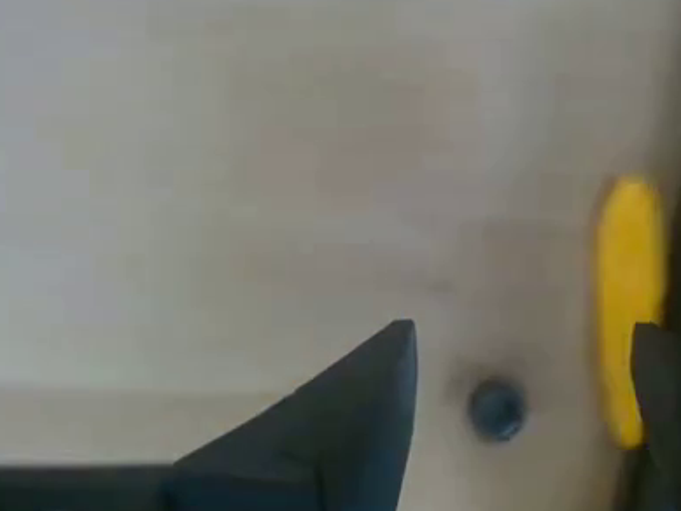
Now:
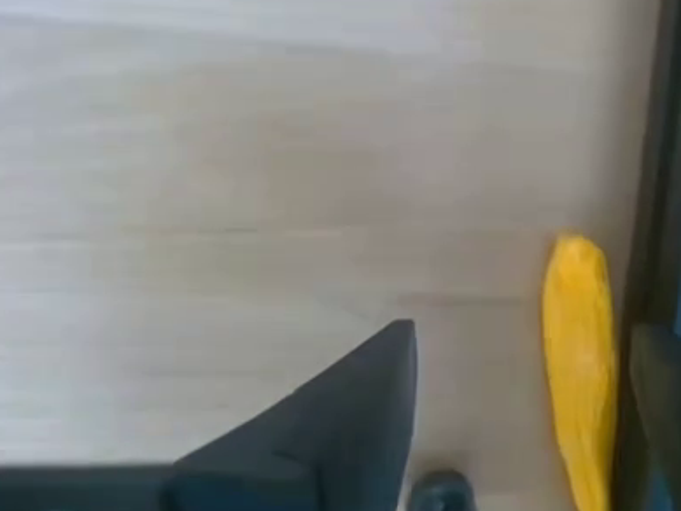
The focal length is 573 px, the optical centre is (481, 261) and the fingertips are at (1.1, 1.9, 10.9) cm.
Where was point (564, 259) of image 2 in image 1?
[624, 196]
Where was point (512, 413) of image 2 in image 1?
[563, 334]
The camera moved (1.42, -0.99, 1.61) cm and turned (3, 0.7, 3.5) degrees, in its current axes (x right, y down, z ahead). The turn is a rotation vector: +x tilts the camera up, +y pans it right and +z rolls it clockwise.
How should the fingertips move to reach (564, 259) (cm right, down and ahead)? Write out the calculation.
Match in image 1: (624, 196)
Lens distortion: small
With the camera's turn undone = (624, 196) rotated by (-3, -0.7, -3.5) degrees = (613, 218)
Parallax in x = 613 − 564 = 49 px
Pixels from centre = 613 − 481 = 132 px
Depth = (focal length × move right − pixels from centre × move ahead) ÷ parallax = (573 × 1.42 − 132 × 1.61) ÷ 49 = (813.66 − 212.52) ÷ 49 = 601.14 ÷ 49 = 12.3 cm
Right of the camera = (x − centre x) × depth ÷ focal length = (564 − 481) × 12.3 ÷ 573 = 1.8 cm
Down from the camera = (y − centre y) × depth ÷ focal length = (259 − 261) × 12.3 ÷ 573 = 0.0 cm
From the fingertips = (right, down, depth) − fingertips = (1.8, 0.0, 12.3) − (1.1, 1.9, 10.9) = (0.7, -1.9, 1.4) cm
Would closing now pinch that exact spot? no
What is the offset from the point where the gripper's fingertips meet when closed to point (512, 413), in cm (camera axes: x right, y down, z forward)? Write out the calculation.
Match in image 1: (563, 334)
Lens distortion: small
With the camera's turn undone = (563, 334) rotated by (-3, -0.7, -3.5) degrees = (562, 360)
Parallax in y = 360 − 413 = -53 px
Pixels from centre = 360 − 261 = 99 px
Depth = (focal length × move down − pixels from centre × move ahead) ÷ parallax = (573 × (-0.99) − 99 × 1.61) ÷ (-53) = (-567.27 − 159.39) ÷ (-53) = -726.66 ÷ (-53) = 13.7 cm
Right of the camera = (x − centre x) × depth ÷ focal length = (512 − 481) × 13.7 ÷ 573 = 0.7 cm
Down from the camera = (y − centre y) × depth ÷ focal length = (413 − 261) × 13.7 ÷ 573 = 3.6 cm
From the fingertips = (right, down, depth) − fingertips = (0.7, 3.6, 13.7) − (1.1, 1.9, 10.9) = (-0.4, 1.7, 2.8) cm
Would closing now pinch that exact spot? no
